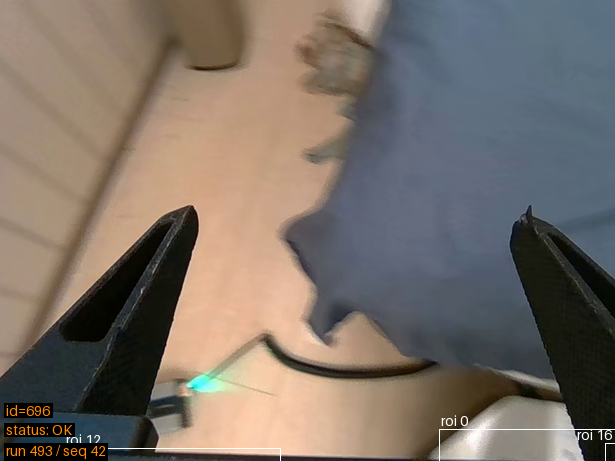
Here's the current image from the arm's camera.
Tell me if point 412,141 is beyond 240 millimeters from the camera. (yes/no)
Yes
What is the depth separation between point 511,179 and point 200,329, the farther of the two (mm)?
Roughly 725 millimeters
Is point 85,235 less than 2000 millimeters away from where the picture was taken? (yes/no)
Yes
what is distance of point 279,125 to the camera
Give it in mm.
Roughly 1321 millimeters
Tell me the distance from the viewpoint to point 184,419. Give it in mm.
Roughly 1017 millimeters
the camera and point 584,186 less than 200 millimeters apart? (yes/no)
No
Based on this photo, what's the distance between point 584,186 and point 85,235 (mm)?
Roughly 1278 millimeters
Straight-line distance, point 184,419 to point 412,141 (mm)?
Roughly 911 millimeters
